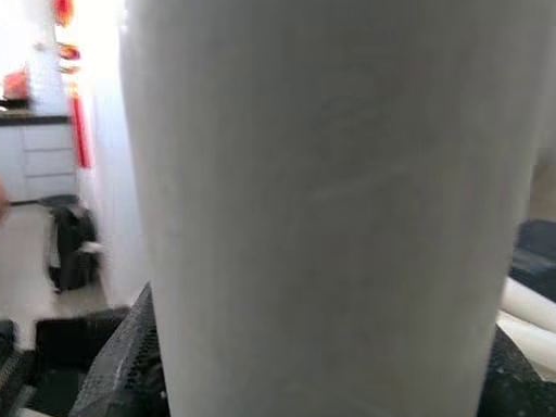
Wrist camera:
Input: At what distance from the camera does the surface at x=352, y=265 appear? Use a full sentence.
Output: The image puts the surface at x=352, y=265 at a depth of 2.1 in.
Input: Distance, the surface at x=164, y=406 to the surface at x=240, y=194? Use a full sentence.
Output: The 3D distance between the surface at x=164, y=406 and the surface at x=240, y=194 comes to 1.3 in.
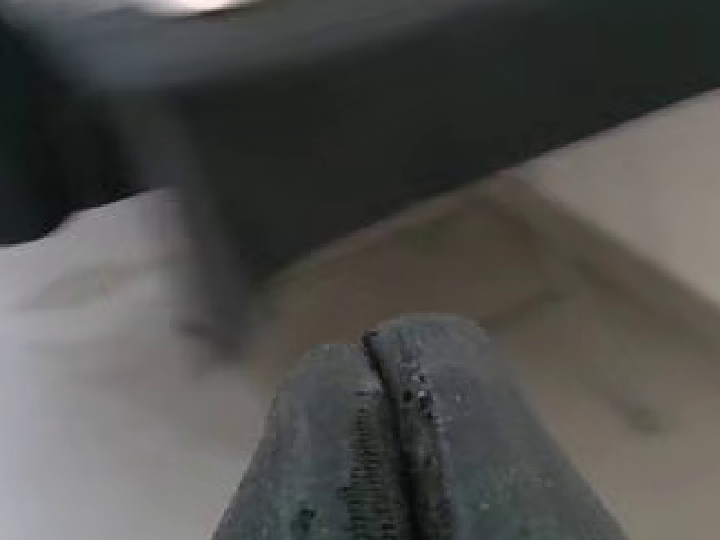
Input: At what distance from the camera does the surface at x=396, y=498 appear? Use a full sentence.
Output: The image puts the surface at x=396, y=498 at a depth of 2.6 in.
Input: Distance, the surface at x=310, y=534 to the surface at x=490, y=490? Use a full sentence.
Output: The 3D distance between the surface at x=310, y=534 and the surface at x=490, y=490 comes to 0.6 in.
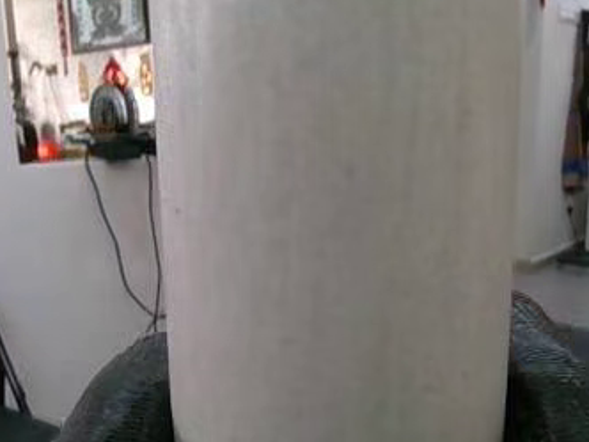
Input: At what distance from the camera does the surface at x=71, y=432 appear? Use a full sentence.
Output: The image puts the surface at x=71, y=432 at a depth of 2.7 in.
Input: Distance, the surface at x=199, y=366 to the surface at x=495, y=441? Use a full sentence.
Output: The 3D distance between the surface at x=199, y=366 and the surface at x=495, y=441 comes to 1.1 in.
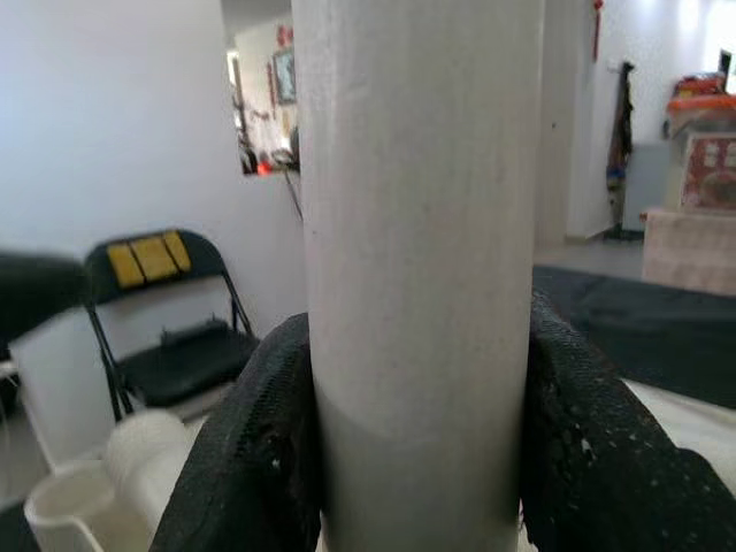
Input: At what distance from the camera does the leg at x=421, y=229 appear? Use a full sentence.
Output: The image puts the leg at x=421, y=229 at a depth of 2.3 in.
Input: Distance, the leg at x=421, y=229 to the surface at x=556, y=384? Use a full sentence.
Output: The 3D distance between the leg at x=421, y=229 and the surface at x=556, y=384 comes to 1.1 in.
